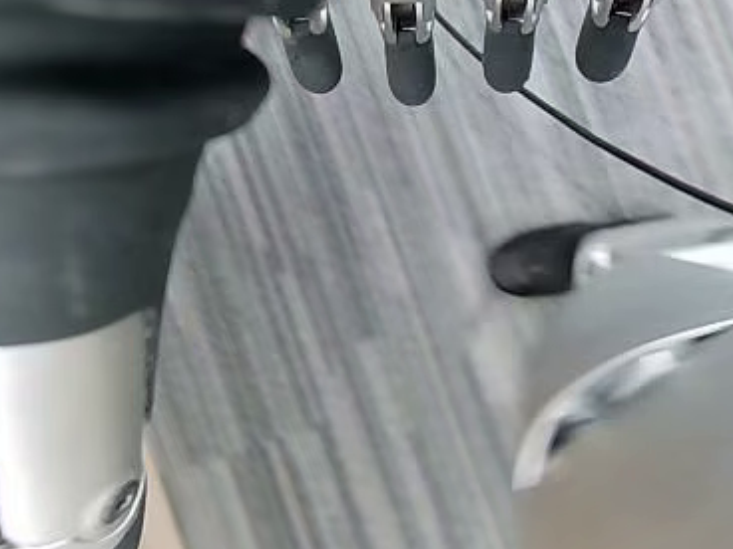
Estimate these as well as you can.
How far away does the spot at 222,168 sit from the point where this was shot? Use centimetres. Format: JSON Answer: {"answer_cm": 67.6}
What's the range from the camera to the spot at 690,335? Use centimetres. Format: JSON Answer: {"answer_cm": 19.2}
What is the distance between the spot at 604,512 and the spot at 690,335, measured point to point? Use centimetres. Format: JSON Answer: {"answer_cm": 6.1}
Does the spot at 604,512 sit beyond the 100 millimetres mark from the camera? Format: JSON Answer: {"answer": true}
